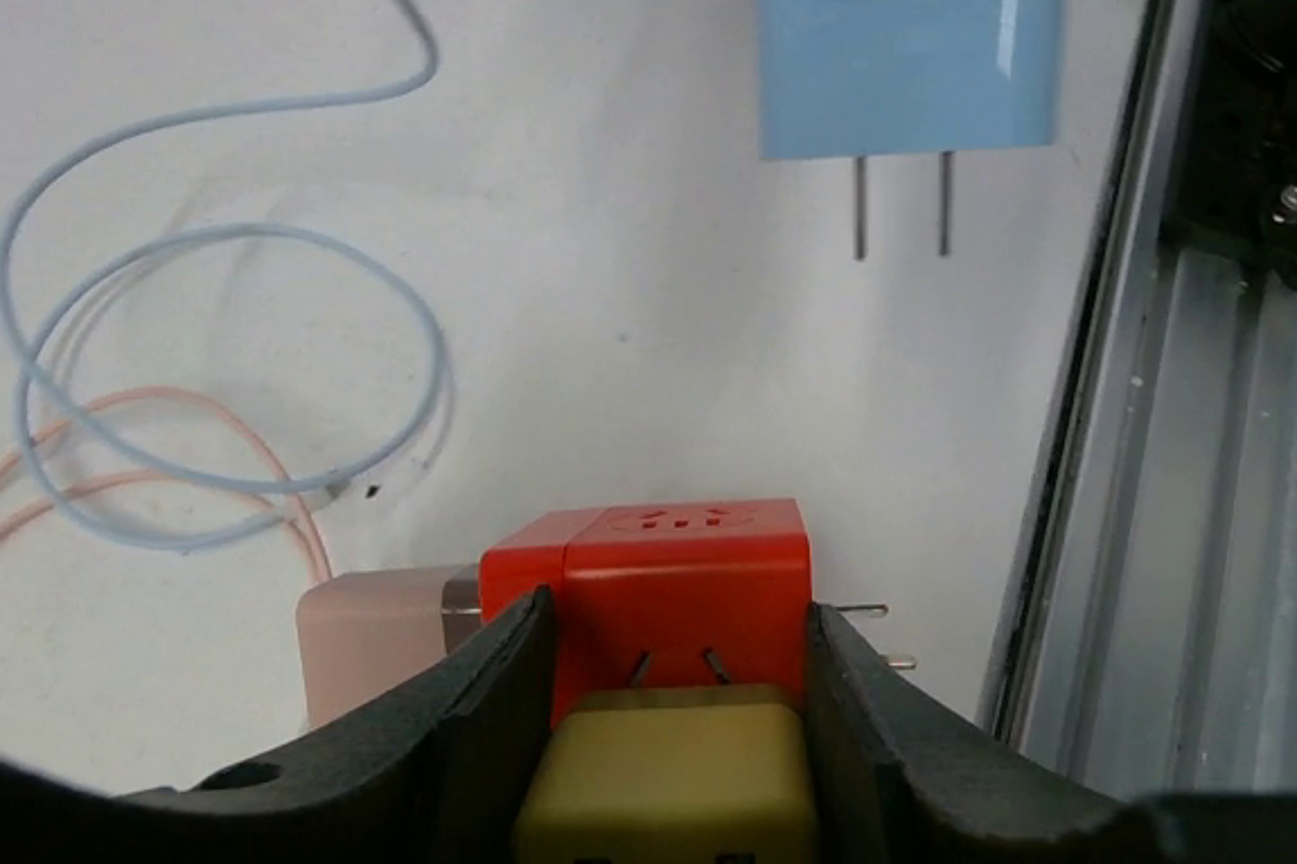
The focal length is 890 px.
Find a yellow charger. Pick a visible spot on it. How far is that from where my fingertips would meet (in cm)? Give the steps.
Where the fingertips would meet: at (683, 620), depth: about 14.9 cm
Yellow charger: at (664, 842), depth: about 10.6 cm
Ahead = object depth - fingertip depth = 10.6 - 14.9 = -4.3 cm
Right of the fingertips: about -0.1 cm
Down from the fingertips: about 2.2 cm
Distance = sqrt(ahead^2 + right^2 + down^2) = sqrt((-4.3)^2 + (-0.1)^2 + 2.2^2) = 4.8 cm
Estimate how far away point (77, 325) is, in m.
0.284
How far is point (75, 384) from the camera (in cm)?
27.7
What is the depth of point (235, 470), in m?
0.268
